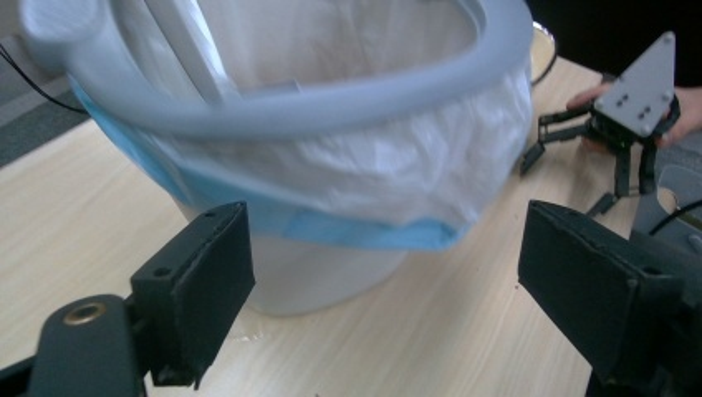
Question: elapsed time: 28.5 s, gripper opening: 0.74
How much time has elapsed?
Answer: 28.5 s

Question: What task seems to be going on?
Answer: Handling a lined trash bin

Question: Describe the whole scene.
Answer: A bin with a grey rim and a white and blue plastic liner sits on a light wood surface, with black gripper jaws in the foreground. On the right, a hand is next to a black, claw-like device with a grey plate. Dark cables are visible near the edges.

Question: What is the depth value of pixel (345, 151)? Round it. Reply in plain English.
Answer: Approximately 0.13 metres.

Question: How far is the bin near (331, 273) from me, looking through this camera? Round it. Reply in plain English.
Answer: About 0.28 metres.

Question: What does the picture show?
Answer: A grey and white bin with a plastic liner stands on a light wooden surface between two black gripper jaws.

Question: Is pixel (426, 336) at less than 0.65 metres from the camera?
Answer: Yes

